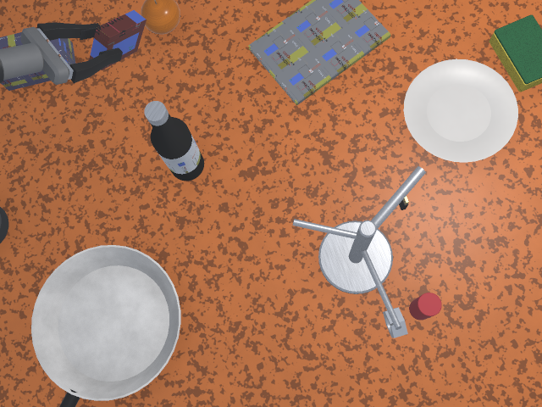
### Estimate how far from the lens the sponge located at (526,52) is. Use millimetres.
1028

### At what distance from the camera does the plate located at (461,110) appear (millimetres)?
1044

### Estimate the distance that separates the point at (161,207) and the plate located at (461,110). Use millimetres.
533

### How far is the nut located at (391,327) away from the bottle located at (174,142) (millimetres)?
409

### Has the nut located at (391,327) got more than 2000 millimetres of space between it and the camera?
nope

